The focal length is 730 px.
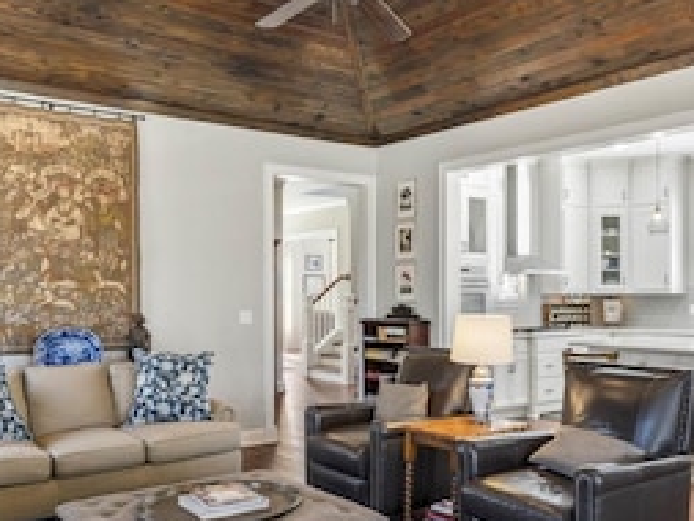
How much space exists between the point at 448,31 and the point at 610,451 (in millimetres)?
3366

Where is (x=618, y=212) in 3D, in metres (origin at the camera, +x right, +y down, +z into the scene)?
(3.13, -0.54, 8.25)

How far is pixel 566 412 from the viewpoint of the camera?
3.65 m

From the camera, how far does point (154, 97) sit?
5765 mm

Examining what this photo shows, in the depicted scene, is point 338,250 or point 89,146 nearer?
point 89,146

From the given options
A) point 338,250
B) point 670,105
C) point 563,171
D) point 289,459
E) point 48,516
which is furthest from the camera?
point 338,250

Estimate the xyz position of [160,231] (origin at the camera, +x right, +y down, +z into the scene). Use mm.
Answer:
(-1444, -218, 5856)

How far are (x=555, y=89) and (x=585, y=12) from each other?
2.78ft

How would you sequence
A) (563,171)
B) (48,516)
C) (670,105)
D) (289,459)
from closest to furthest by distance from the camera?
1. (48,516)
2. (670,105)
3. (289,459)
4. (563,171)

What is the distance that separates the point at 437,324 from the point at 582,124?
7.03 feet

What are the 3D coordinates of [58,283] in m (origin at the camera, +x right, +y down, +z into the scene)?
(-2.03, 0.17, 5.34)

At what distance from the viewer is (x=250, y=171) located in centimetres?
633

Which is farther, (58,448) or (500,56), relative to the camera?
(500,56)

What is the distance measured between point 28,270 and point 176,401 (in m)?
1.48

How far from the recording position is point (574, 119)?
5350mm

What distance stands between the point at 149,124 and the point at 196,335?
5.59 ft

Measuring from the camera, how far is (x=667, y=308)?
8.23 m

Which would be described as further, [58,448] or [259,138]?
[259,138]

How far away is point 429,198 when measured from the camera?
6559 millimetres

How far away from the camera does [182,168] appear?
598 cm

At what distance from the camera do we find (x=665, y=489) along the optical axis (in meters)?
3.00

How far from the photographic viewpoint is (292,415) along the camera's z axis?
7.57 metres

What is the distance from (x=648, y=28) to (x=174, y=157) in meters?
3.60
